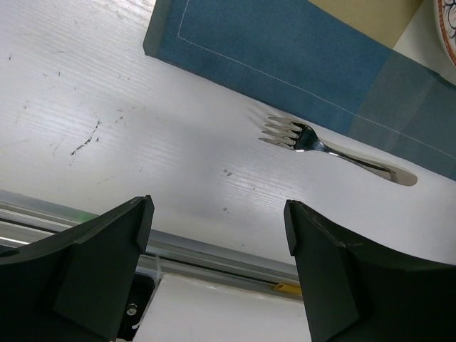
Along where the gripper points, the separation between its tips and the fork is 107 millimeters.
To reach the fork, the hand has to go right.
